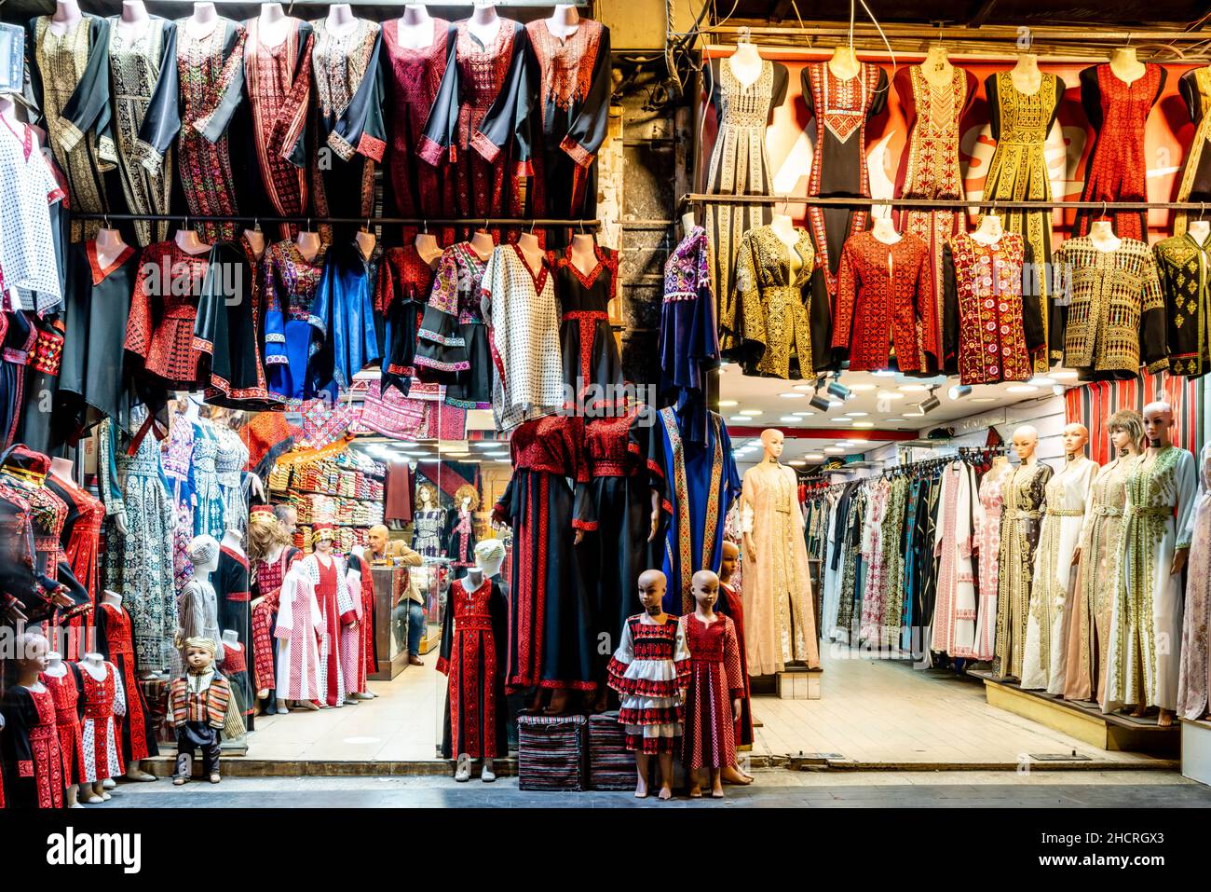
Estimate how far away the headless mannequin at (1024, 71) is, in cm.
468.4
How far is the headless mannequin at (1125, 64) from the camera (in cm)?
470.3
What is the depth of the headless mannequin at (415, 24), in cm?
428.5
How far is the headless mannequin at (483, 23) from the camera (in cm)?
427.0
